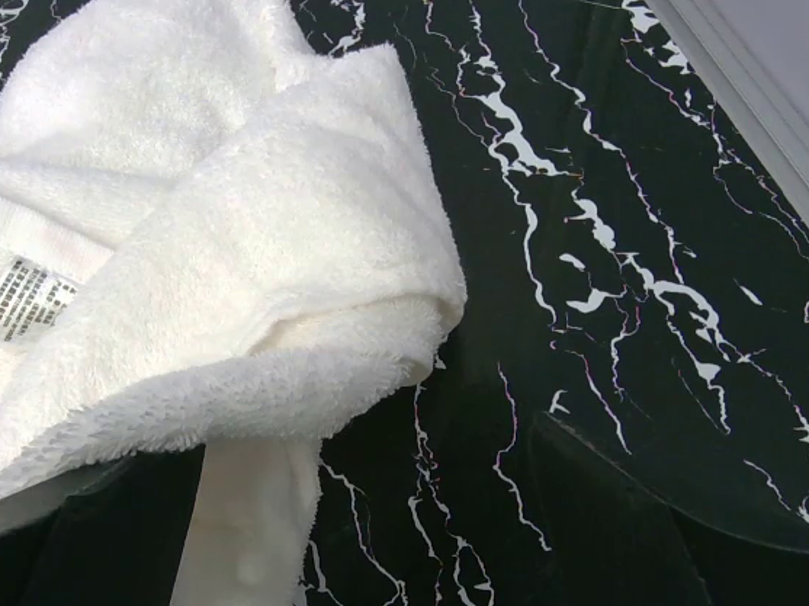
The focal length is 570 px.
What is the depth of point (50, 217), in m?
0.193
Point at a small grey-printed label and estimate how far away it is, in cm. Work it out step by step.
Pixel: (31, 297)
Edge pixels: (8, 342), (46, 270)
Size in pixels = sqrt((46 - 8)^2 + (342 - 270)^2) = 81 px
True size ≈ 2.8 cm
Depth = focal length * true size / size in pixels = 570 * 2.8 / 81 = 19.7 cm
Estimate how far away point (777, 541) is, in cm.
6.8
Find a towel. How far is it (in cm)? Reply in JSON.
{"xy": [192, 246], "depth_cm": 17.4}
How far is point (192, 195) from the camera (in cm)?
18.0
